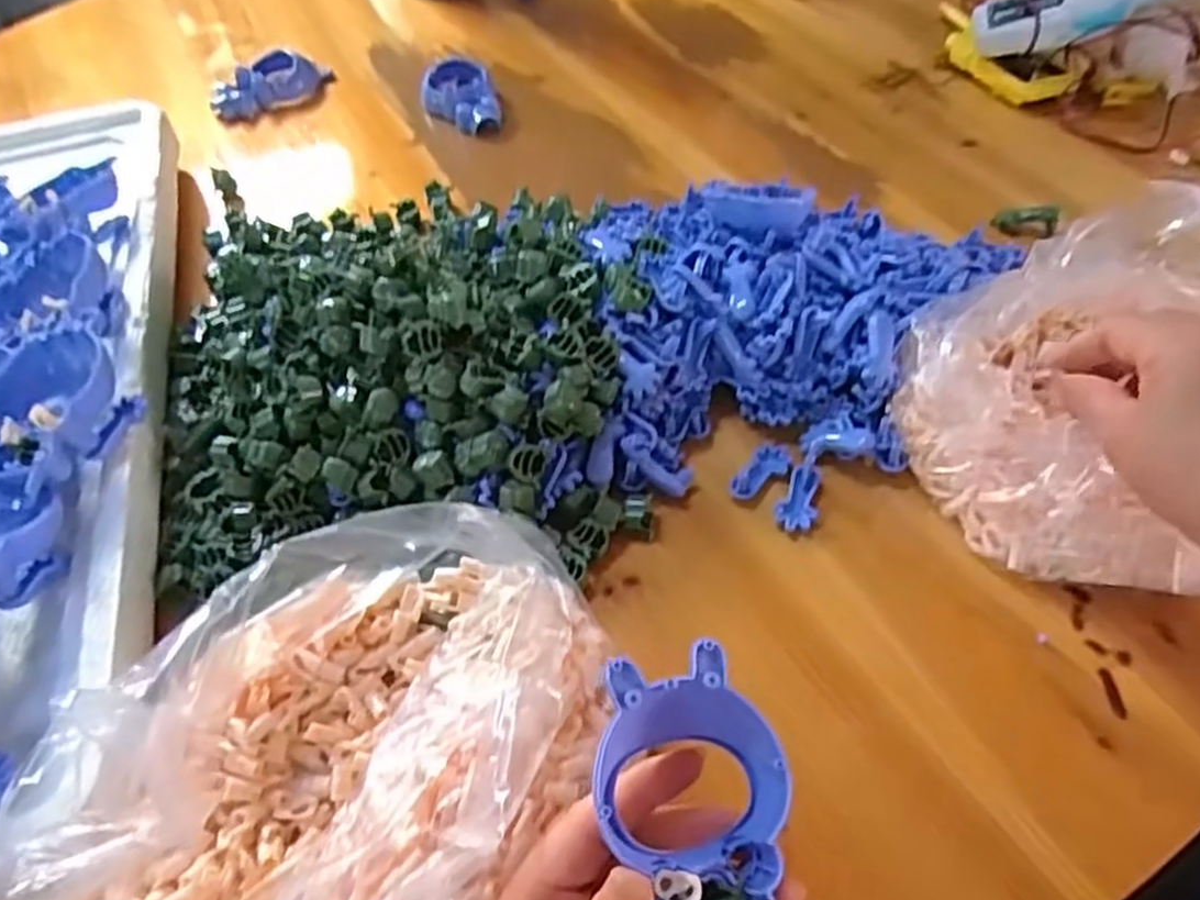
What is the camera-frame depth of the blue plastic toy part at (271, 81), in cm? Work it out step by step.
Edge pixels: (210, 107), (332, 72)
Actual size across the view ≈ 10.7 cm
Apparent size = √((332 - 210)² + (107 - 72)²) = 127 px
Focal length ≈ 830 px
Distance from the camera = focal length · actual size / apparent size = 830 · 10.7 / 127 = 69.9 cm
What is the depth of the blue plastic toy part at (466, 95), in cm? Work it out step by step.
Edge pixels: (420, 98), (500, 98)
Actual size across the view ≈ 6.4 cm
Apparent size = 500 - 420 = 80 px
Distance from the camera = focal length · actual size / apparent size = 830 · 6.4 / 80 = 66.4 cm
